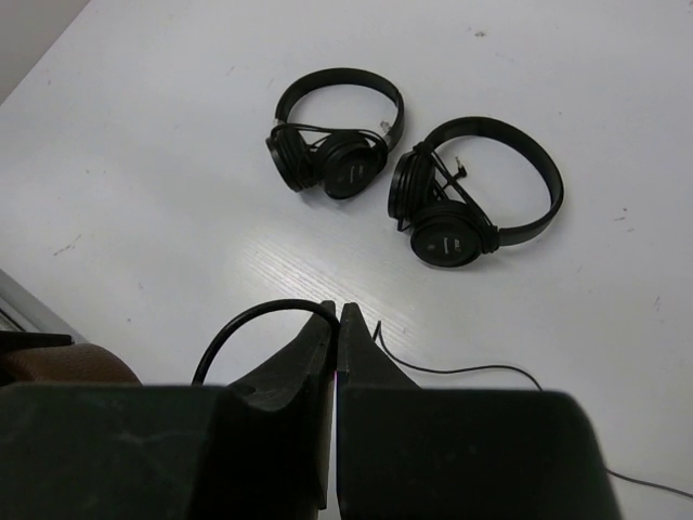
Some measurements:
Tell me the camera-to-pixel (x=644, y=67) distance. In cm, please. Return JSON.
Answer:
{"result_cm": 45.7}
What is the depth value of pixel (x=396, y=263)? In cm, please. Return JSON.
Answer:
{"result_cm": 44.0}
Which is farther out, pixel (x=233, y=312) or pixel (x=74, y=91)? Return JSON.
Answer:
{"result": "pixel (x=74, y=91)"}
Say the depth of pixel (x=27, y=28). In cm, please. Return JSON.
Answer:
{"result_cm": 60.6}
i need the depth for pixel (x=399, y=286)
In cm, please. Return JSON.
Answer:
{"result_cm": 43.3}
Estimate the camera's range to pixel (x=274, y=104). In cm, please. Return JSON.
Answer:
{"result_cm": 52.9}
